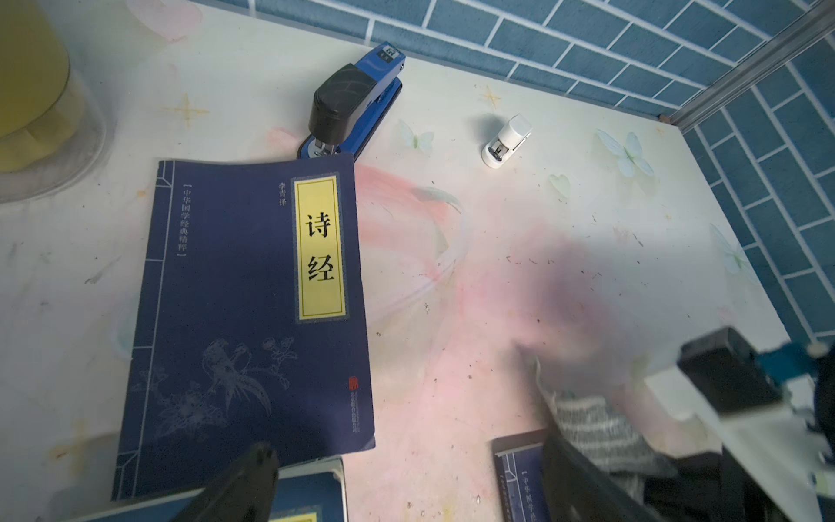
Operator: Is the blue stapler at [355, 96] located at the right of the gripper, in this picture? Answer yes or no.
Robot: No
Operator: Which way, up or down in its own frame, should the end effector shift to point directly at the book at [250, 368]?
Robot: It's down.
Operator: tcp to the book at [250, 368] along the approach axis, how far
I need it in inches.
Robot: About 2.8 inches along the axis.
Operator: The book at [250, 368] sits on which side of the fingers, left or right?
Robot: For the book at [250, 368], it's left.
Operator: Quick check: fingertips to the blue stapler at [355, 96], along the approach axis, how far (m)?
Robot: 0.176 meters along the approach axis.
